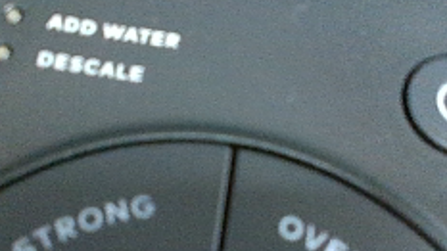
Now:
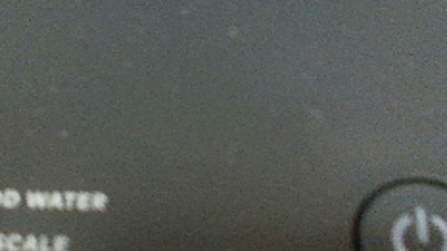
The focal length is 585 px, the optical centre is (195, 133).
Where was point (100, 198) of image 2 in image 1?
[174, 37]
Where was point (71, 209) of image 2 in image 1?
[146, 44]
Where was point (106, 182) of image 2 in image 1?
[179, 25]
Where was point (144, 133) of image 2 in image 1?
out of view
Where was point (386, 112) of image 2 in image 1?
out of view
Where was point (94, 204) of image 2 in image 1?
[168, 41]
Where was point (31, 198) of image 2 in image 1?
[108, 29]
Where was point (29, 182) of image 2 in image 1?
[106, 15]
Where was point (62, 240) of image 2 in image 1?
[138, 69]
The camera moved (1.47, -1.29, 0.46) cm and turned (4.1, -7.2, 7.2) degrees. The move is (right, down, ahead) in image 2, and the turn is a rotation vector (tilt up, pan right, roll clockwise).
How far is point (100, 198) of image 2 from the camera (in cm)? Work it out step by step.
In image 1: (174, 37)
Lens distortion: small
With the camera's turn undone = (174, 37) rotated by (-4.1, 7.2, -7.2) degrees = (238, 78)
Shift in x = 238 − 100 = 138 px
Pixels from centre = 238 − 195 = 43 px
Depth = (focal length × move right − pixels from centre × move ahead) ÷ shift = (585 × 1.47 − 43 × 0.46) ÷ 138 = (859.95 − 19.78) ÷ 138 = 840.17 ÷ 138 = 6.1 cm
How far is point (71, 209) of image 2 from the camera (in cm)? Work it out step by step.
In image 1: (146, 44)
Lens distortion: small
With the camera's turn undone = (146, 44) rotated by (-4.1, 7.2, -7.2) degrees = (212, 89)
Shift in x = 212 − 71 = 141 px
Pixels from centre = 212 − 195 = 17 px
Depth = (focal length × move right − pixels from centre × move ahead) ÷ shift = (585 × 1.47 − 17 × 0.46) ÷ 141 = (859.95 − 7.82) ÷ 141 = 852.13 ÷ 141 = 6.0 cm
